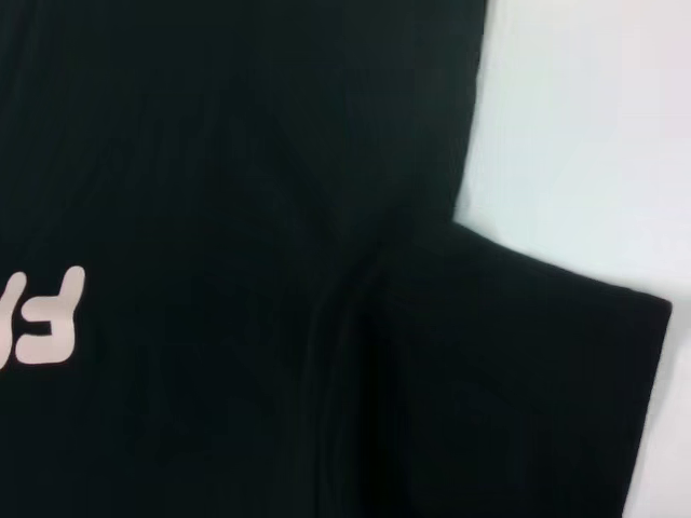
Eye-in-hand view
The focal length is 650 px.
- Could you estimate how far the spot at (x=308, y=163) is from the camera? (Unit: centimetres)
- 28.4 cm.
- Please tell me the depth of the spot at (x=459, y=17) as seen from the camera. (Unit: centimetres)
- 28.0 cm.
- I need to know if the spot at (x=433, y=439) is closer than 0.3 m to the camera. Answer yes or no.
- Yes.
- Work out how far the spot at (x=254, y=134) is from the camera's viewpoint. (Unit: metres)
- 0.300 m.
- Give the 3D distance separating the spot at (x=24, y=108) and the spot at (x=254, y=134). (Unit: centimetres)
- 15.5 cm.
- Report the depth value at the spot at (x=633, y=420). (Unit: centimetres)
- 20.7 cm.
